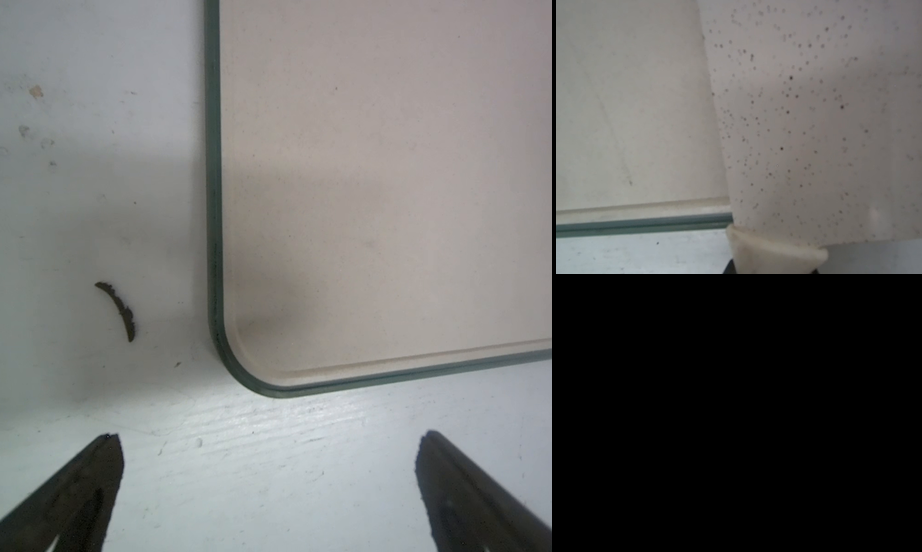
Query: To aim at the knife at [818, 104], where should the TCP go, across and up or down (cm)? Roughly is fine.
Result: right 2 cm, up 7 cm
